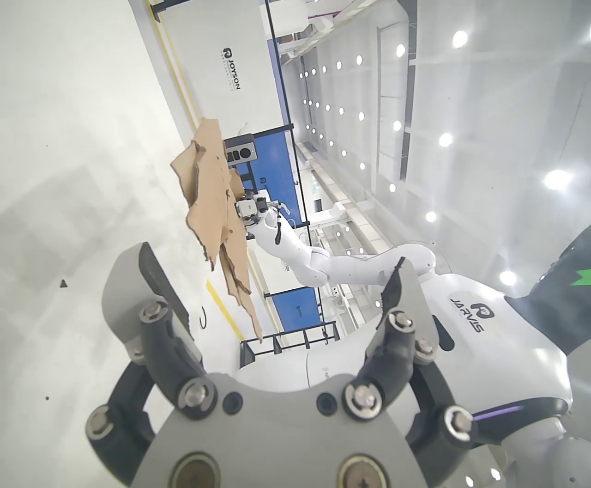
> How far apart, point to point, are the spot at column 409, row 407 and the spot at column 356, row 276? (in cm)
34.9
> Please estimate how far the spot at column 111, row 366 lies from the spot at column 374, row 18. (in cm)
677.0
> What's the depth of the spot at column 117, row 31 in this frame? (in cm)
35.2
> Does the spot at column 227, row 62 fall at a range of less than 100 cm from the camera?
No
> what is distance of the spot at column 374, row 18 to the camera
(in cm)
429.5
> The spot at column 247, row 92 farther than the spot at column 409, row 407 by? (in cm)
215.6
